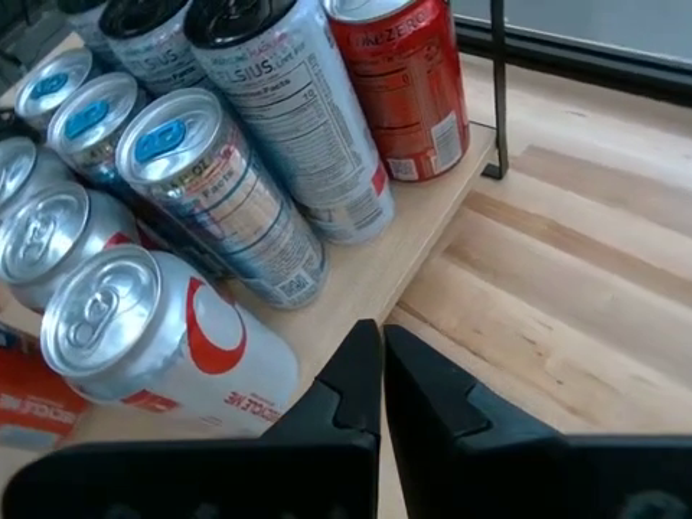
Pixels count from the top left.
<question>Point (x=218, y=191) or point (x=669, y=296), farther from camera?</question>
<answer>That's point (x=669, y=296).</answer>
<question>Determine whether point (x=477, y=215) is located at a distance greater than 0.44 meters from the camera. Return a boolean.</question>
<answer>false</answer>
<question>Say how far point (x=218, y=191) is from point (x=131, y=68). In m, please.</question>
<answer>Around 0.079 meters.</answer>
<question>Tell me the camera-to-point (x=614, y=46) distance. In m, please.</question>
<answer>That's 0.350 meters.</answer>
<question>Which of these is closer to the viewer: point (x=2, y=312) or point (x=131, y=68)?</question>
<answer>Should be point (x=131, y=68).</answer>
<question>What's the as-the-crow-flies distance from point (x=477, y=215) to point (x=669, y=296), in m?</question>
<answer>0.127 meters or so.</answer>
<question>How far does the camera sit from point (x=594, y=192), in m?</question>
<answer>Maybe 0.317 meters.</answer>
